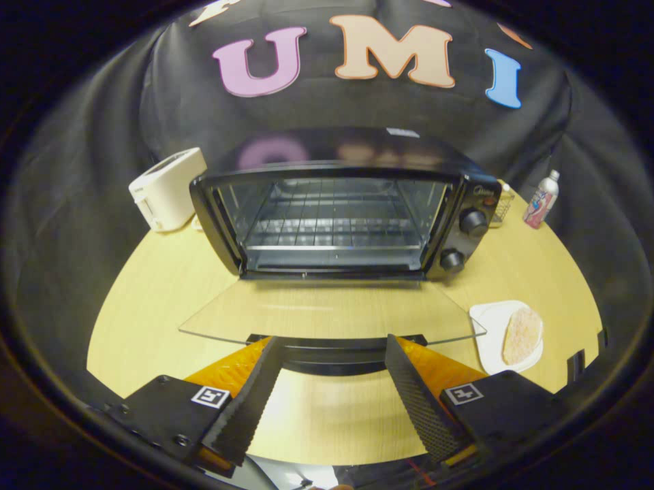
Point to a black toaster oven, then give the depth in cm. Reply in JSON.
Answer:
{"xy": [469, 203], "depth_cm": 19.9}

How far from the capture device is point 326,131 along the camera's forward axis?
295 millimetres

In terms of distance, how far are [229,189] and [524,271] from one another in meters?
0.520

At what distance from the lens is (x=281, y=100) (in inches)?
19.90

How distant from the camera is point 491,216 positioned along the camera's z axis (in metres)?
0.207

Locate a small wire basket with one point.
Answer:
(503, 203)

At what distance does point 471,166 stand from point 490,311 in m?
0.238

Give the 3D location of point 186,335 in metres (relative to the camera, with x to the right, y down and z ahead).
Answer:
(-0.214, 0.153, 0.260)

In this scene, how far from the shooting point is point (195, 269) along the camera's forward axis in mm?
352

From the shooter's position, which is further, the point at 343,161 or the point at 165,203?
the point at 165,203

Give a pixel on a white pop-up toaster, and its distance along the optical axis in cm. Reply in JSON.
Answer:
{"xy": [167, 188], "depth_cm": 37.1}

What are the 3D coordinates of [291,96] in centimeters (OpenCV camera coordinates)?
(-10.9, -49.0, 49.6)

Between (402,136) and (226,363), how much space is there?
347 mm

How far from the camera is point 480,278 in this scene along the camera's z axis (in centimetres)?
31.0

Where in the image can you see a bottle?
(541,200)

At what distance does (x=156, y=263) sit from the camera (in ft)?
1.217

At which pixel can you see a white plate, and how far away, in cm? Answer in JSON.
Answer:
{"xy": [487, 320], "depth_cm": 24.4}

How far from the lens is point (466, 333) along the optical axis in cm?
24.1

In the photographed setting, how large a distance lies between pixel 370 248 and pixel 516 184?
30.71 inches

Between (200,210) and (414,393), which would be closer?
(414,393)

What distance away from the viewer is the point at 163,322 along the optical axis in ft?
0.900

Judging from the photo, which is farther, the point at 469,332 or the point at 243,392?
the point at 469,332
